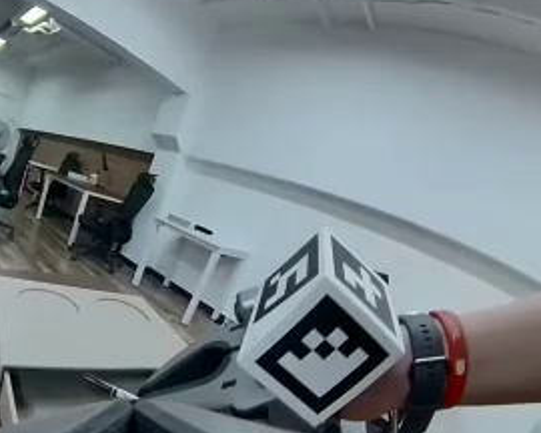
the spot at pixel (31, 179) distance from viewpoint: 4.07 meters
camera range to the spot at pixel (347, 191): 2.54 meters
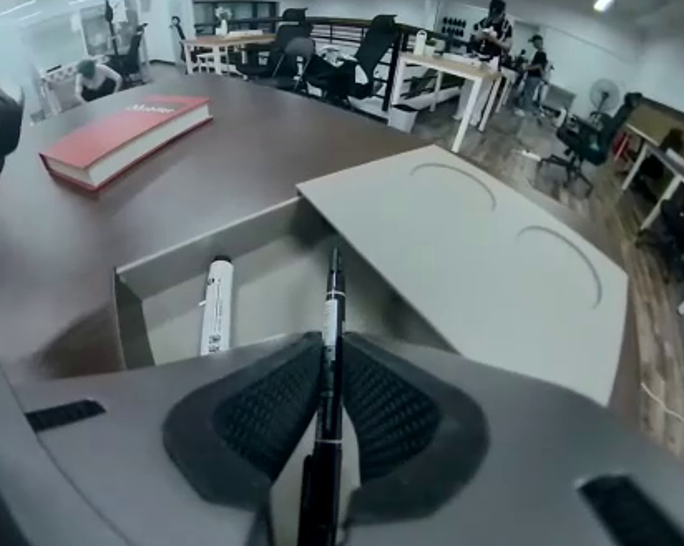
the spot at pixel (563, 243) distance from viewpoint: 0.17 meters
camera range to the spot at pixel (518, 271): 0.15 meters
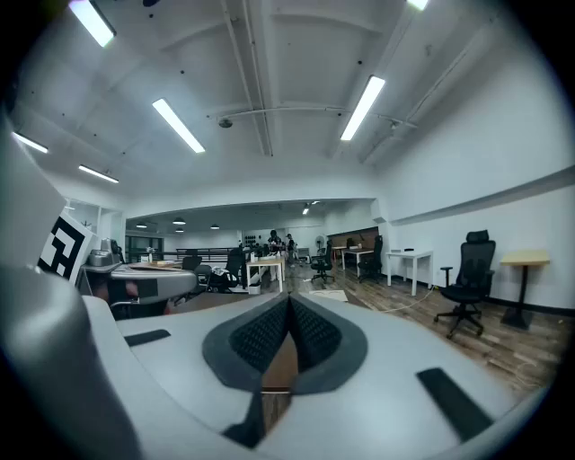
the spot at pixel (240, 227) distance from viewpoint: 5.00 meters
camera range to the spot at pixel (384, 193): 2.88 meters
